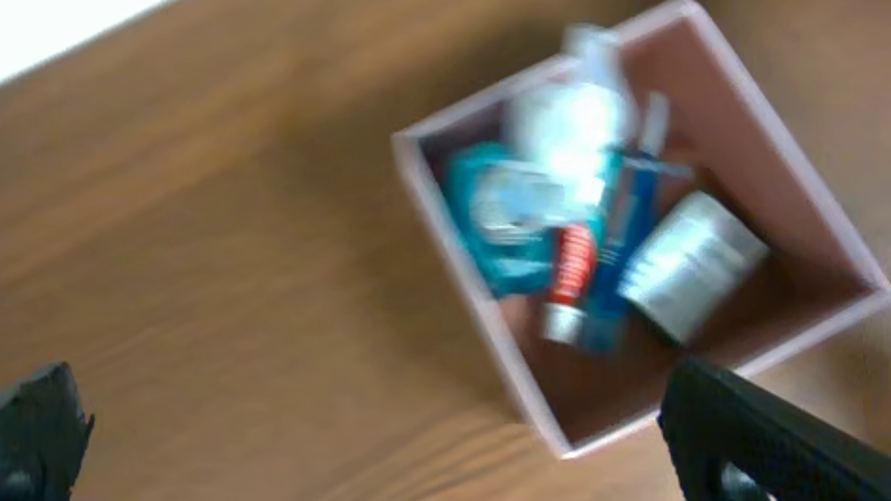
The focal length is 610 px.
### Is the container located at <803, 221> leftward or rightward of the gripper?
right

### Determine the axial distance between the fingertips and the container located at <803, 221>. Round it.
9 inches

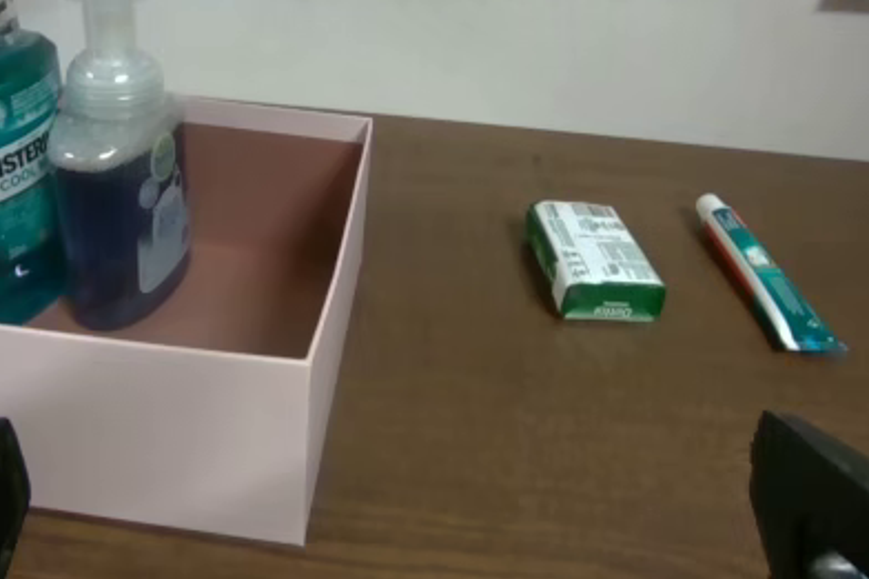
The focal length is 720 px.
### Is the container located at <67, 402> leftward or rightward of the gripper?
left

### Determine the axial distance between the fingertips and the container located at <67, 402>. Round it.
4 inches

